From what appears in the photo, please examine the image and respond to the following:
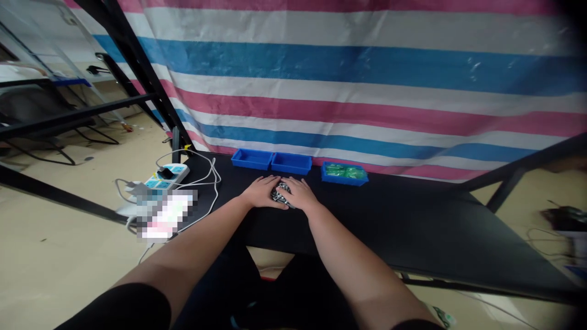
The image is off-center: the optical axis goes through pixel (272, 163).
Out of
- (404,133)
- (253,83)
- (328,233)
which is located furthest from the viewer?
(404,133)

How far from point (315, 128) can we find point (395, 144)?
0.272 metres

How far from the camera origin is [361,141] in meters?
0.473

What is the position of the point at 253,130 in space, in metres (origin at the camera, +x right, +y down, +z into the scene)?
(-0.065, -0.156, 0.503)

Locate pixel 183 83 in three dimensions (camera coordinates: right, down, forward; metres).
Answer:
(-0.245, -0.295, 0.397)

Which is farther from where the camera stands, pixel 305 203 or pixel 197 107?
pixel 197 107

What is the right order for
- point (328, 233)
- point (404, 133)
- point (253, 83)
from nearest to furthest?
point (328, 233) < point (253, 83) < point (404, 133)

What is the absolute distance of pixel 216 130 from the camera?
520mm

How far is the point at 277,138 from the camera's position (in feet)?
1.686

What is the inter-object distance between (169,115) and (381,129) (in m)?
0.675

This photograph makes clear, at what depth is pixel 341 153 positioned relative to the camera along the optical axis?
53.5 cm

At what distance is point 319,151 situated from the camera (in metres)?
0.549

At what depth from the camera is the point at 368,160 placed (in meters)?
0.533

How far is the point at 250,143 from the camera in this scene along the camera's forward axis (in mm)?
558

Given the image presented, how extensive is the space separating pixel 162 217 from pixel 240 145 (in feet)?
1.252

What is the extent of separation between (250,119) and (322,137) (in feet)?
0.827

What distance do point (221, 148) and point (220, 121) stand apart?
0.185 meters

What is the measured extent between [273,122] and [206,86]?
0.215 meters

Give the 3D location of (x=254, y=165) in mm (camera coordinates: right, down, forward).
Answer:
(-68, 4, 552)

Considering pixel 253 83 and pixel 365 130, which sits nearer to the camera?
pixel 253 83

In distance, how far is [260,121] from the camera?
1.491 ft

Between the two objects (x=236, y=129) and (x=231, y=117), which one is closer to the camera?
(x=231, y=117)

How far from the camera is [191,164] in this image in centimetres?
57.8
